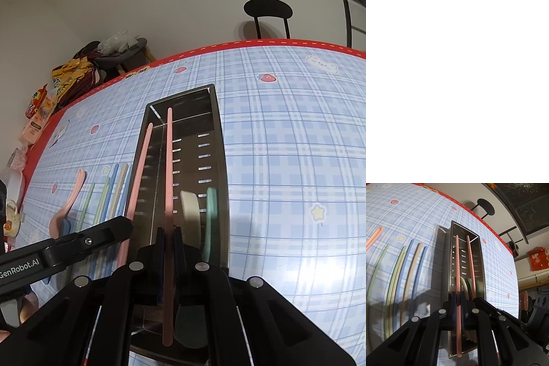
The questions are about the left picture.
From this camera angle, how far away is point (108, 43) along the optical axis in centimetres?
70.2

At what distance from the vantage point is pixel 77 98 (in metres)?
0.662

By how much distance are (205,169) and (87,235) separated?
136 millimetres

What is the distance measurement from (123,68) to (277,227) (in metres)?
1.166

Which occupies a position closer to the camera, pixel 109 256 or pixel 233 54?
pixel 109 256

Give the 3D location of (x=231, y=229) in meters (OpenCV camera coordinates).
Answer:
(0.045, 0.043, 0.156)

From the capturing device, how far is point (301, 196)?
0.141 metres

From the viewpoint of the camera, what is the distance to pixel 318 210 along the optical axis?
5.04 inches

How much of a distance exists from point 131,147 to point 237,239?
7.88 inches

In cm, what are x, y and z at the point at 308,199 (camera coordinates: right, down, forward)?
(12.0, 1.5, 13.6)

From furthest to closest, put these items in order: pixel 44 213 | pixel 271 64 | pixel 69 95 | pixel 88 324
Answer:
pixel 69 95, pixel 44 213, pixel 271 64, pixel 88 324

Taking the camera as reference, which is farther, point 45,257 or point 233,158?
point 233,158

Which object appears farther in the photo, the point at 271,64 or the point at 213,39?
the point at 213,39

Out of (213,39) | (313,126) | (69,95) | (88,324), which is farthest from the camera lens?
(213,39)

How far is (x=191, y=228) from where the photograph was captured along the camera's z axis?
0.153m

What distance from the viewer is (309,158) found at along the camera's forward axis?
150mm

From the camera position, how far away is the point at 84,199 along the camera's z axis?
25.5 centimetres

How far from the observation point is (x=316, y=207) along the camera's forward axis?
0.426ft

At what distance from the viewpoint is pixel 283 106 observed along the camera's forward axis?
188 mm

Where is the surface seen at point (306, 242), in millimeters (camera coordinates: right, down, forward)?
(110, 51, 122)

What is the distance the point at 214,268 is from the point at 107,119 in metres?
0.360

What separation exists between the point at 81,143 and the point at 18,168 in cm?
45.6

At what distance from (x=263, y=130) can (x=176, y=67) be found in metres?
0.257
